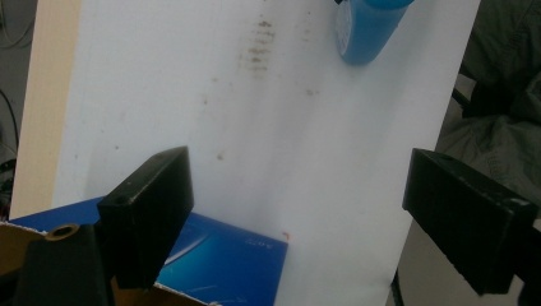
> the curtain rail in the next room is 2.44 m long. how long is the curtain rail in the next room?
2.44 m
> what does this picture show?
a robot gripper's two black fingers are over a smudged white surface with a blue bottle-like object at the top, a shiny blue item and part of a cardboard box at the lower left, and dark grey-green fabric off to the right.
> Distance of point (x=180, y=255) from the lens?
27.4 cm
